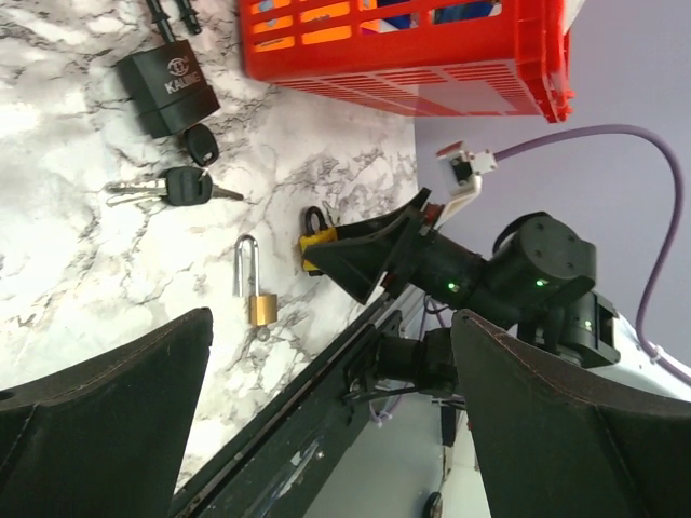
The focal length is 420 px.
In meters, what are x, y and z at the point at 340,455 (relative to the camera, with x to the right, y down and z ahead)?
(-0.010, 0.246, 0.541)

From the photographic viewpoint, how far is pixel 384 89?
1.248ft

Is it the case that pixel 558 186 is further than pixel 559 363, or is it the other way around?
pixel 558 186

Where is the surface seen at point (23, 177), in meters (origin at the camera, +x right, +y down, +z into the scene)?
(-0.167, -0.044, 0.214)

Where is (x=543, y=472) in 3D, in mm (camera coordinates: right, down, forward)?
(37, 39, 79)

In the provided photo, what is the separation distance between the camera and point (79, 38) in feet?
0.772

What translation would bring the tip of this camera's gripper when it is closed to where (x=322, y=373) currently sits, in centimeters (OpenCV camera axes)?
(-2.5, 11.2, 35.6)

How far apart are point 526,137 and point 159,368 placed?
2.434 feet

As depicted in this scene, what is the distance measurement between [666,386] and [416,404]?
476 millimetres

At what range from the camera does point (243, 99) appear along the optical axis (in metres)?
0.357

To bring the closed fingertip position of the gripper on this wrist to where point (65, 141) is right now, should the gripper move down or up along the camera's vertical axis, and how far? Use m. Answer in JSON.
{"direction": "up", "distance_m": 0.086}

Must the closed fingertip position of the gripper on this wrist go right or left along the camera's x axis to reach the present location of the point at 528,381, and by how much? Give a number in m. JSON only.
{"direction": "right", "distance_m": 0.043}

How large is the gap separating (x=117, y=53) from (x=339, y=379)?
0.412m

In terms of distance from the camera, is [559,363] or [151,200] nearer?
[559,363]

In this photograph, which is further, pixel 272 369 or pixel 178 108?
pixel 272 369

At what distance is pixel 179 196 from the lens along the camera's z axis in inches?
11.21

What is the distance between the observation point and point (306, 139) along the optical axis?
0.445 meters

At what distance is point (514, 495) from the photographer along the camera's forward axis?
0.307 feet

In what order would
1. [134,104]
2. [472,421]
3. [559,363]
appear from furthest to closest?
[134,104]
[472,421]
[559,363]

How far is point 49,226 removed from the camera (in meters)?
0.226

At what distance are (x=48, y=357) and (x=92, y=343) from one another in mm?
25

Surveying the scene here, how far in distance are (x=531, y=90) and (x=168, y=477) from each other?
30.4 centimetres

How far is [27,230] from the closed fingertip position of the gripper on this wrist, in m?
0.177

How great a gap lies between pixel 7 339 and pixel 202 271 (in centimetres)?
13.3

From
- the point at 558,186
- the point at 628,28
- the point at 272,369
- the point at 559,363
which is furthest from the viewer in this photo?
the point at 558,186

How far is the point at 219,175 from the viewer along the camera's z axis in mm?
337

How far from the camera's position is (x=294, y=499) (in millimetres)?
449
